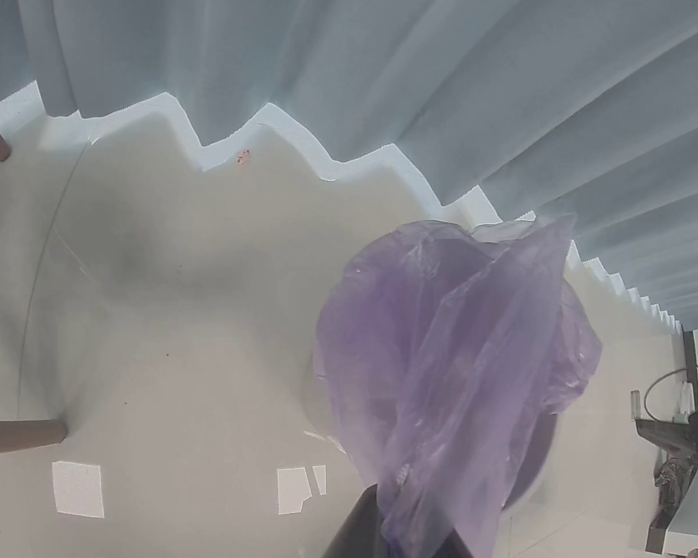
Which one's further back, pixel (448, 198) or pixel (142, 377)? Pixel (448, 198)
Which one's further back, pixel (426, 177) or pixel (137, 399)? Pixel (426, 177)
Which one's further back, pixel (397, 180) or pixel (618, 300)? Pixel (618, 300)
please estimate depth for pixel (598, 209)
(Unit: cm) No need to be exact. 52 cm
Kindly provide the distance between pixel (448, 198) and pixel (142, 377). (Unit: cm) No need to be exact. 54 cm
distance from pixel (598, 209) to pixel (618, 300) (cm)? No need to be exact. 60 cm
